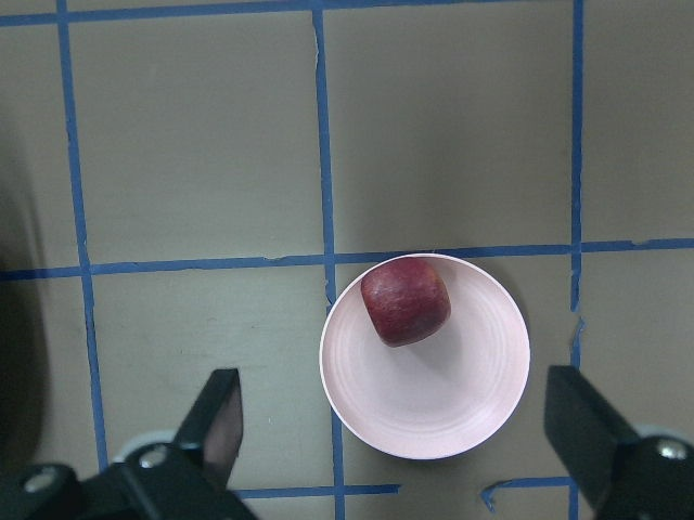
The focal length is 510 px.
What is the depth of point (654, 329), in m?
0.502
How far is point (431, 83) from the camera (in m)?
0.478
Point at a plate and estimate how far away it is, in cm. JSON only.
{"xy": [429, 398], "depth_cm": 50.3}
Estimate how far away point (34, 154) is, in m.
0.484
